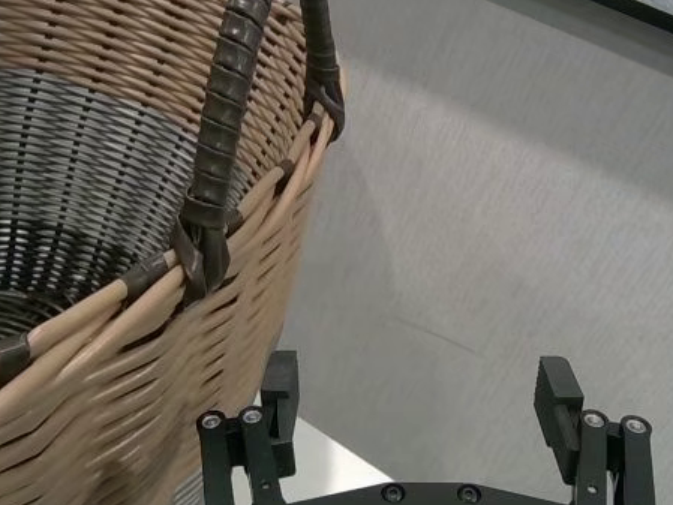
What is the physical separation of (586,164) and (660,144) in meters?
0.061

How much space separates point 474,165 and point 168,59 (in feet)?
0.905

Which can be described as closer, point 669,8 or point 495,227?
point 669,8

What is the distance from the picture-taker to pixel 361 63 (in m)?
0.525

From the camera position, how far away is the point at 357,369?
2.254 feet

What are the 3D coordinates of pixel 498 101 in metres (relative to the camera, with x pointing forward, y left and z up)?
(0.501, -0.141, 0.132)

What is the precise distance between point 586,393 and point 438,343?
6.30 inches

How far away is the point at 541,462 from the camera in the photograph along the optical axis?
66.2 centimetres

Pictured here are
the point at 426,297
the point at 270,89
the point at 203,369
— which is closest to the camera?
the point at 203,369

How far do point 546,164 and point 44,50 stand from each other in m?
0.406

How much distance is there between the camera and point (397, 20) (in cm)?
49.8

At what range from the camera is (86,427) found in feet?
0.528

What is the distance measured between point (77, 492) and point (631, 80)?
47.1 centimetres

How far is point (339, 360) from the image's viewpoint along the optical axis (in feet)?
2.262

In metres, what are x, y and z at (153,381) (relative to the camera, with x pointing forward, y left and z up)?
(0.175, 0.052, -0.036)

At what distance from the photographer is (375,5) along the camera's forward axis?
19.63 inches

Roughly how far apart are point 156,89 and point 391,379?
404mm

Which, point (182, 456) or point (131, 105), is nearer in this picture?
point (182, 456)

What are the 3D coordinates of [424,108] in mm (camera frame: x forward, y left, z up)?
(525, -80, 130)

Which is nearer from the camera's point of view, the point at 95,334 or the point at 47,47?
the point at 95,334

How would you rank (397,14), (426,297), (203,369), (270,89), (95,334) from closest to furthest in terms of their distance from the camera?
(95,334) < (203,369) < (270,89) < (397,14) < (426,297)

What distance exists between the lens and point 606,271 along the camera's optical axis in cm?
53.7

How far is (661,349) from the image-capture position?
55.3 cm
